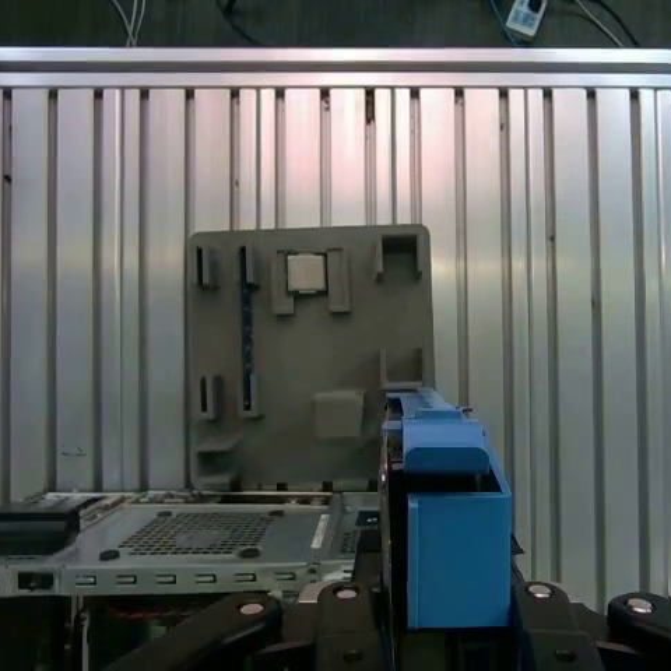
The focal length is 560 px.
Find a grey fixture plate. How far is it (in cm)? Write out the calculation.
Pixel: (309, 351)
Edges: (304, 229), (312, 487)
Span in pixels = sqrt((312 - 304)^2 + (487 - 229)^2) = 258 px
True span ≈ 22.3 cm
Depth = focal length * true span / span in pixels = 560 * 22.3 / 258 = 48.4 cm
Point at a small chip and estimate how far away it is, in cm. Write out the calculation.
Pixel: (305, 273)
Edges: (305, 253), (307, 292)
Span in pixels = sqrt((307 - 305)^2 + (292 - 253)^2) = 39 px
True span ≈ 3.3 cm
Depth = focal length * true span / span in pixels = 560 * 3.3 / 39 = 47.4 cm
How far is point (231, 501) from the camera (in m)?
0.45
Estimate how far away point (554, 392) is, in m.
0.49
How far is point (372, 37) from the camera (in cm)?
134.3
